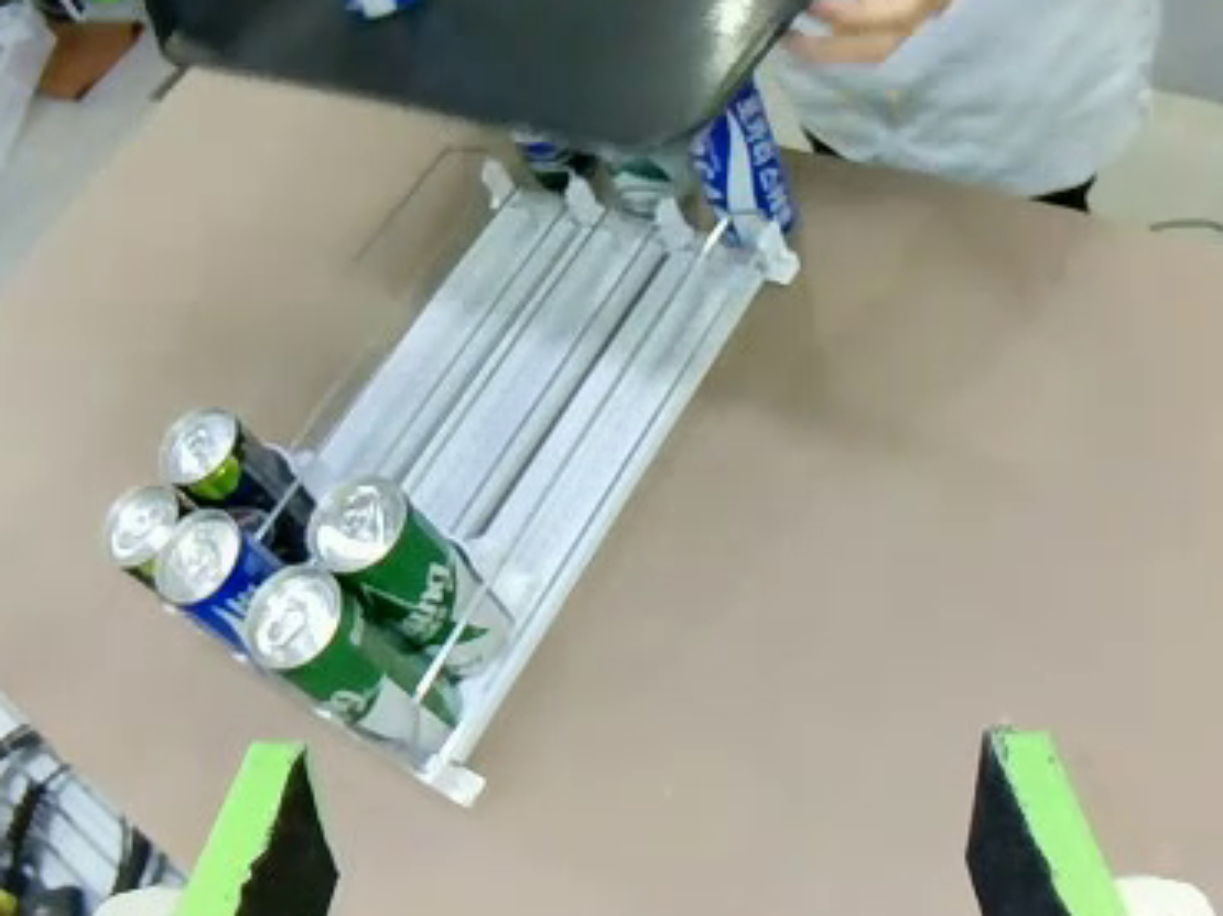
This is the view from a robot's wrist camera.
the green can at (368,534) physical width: 2 in
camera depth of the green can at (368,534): 21 in
